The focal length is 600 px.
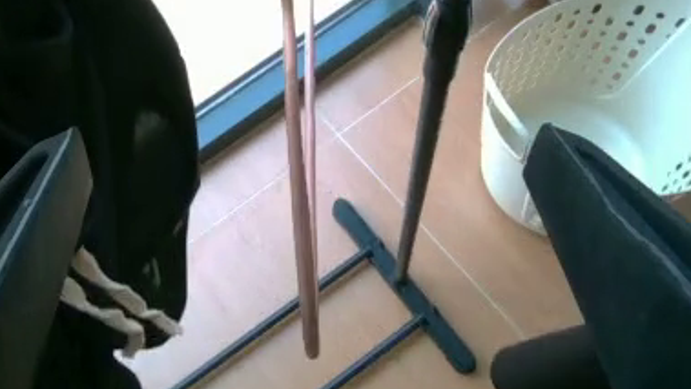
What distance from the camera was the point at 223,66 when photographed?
4.505 ft

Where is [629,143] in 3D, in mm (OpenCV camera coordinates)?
(553, -103, 1238)

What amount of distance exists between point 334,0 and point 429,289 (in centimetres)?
71.9

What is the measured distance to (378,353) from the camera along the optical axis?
1.13m

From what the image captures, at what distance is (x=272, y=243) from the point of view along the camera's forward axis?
1.24m

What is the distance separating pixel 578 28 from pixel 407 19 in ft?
1.46

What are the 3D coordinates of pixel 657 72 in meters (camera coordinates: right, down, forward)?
(0.565, -0.226, 1.151)

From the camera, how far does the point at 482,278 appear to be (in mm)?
1202

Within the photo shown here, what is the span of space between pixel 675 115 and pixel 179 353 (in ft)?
3.38

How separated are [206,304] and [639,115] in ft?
3.06

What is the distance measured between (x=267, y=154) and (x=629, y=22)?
0.75 m

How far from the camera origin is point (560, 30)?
3.663 feet

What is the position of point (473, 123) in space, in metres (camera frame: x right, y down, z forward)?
(0.272, -0.158, 1.335)

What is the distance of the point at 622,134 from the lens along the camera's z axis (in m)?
1.25

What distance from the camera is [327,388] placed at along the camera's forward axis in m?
1.11

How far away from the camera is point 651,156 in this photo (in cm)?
119.8

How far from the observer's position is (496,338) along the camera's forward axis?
1.16 m

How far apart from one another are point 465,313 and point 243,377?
1.459ft
